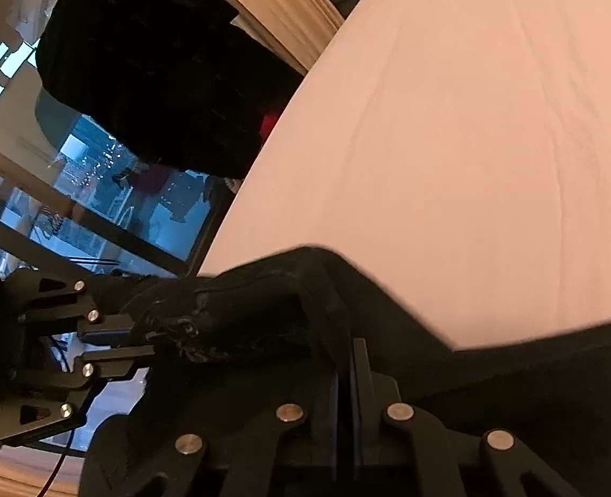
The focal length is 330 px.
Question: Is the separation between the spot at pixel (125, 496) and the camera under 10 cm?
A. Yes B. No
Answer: A. Yes

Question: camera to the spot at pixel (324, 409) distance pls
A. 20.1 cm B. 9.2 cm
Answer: B. 9.2 cm

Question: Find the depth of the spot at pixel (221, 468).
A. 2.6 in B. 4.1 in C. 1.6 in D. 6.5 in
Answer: A. 2.6 in

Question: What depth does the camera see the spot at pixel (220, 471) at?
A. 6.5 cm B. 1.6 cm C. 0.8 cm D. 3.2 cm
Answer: A. 6.5 cm

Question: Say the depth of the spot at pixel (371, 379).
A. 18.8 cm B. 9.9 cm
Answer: B. 9.9 cm

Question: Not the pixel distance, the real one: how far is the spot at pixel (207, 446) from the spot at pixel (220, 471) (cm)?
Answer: 0.8 cm

